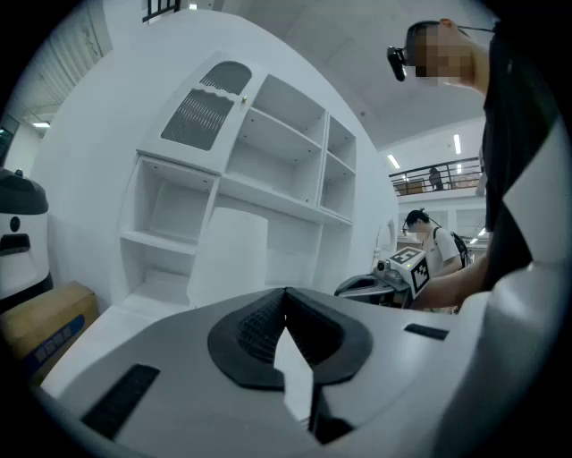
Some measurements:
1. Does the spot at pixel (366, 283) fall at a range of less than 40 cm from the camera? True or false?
true
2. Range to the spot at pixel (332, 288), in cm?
73.9 cm
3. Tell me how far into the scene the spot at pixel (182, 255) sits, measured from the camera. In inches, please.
21.0 in
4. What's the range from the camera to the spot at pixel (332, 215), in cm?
63.5 cm
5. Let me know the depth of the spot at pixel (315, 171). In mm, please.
628 mm
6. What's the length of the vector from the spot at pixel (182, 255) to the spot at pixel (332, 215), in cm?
73.8 cm
